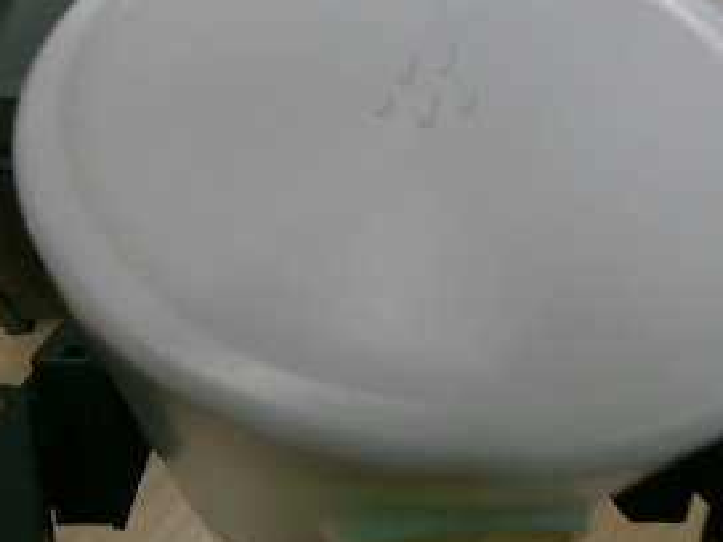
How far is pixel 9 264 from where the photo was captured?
22.8 cm

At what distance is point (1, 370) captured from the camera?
0.812 feet

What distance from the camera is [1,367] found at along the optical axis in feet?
0.814

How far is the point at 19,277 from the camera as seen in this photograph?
0.235 meters

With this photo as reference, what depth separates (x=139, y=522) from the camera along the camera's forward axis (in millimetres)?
216
